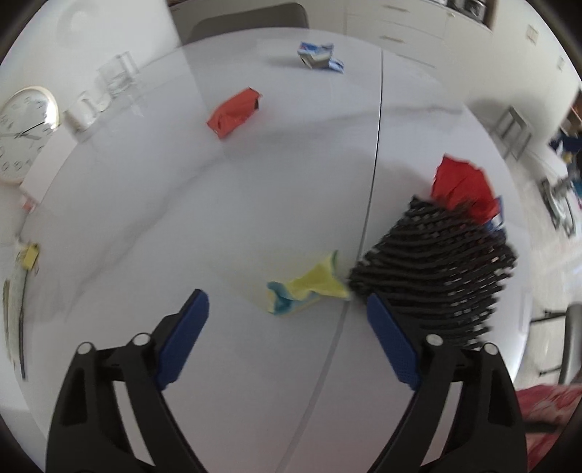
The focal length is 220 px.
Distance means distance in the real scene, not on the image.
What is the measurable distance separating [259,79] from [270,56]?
0.12 meters

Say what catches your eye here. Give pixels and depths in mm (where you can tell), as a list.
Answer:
- black ribbed mat [437, 262]: 136 mm
- white table [218, 204]: 211 mm
- small wrapper [307, 289]

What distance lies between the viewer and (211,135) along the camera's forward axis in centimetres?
25.8

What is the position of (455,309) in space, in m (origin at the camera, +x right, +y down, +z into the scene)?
(0.121, 0.052, 0.121)

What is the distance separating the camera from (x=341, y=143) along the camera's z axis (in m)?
0.23

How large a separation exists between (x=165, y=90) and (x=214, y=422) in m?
0.56

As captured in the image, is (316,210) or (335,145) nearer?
(316,210)

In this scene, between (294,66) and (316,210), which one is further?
(294,66)

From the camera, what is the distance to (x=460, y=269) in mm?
128

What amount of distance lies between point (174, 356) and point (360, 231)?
0.17 meters

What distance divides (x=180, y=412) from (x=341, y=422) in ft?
0.44

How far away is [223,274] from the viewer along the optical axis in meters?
0.18

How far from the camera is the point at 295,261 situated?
18.1 centimetres

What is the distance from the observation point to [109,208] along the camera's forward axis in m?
0.23

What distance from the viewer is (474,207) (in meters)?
0.14

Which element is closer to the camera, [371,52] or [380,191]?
[380,191]

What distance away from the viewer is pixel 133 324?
0.17 meters

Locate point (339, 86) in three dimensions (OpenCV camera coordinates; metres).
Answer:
(0.082, -0.234, 0.285)
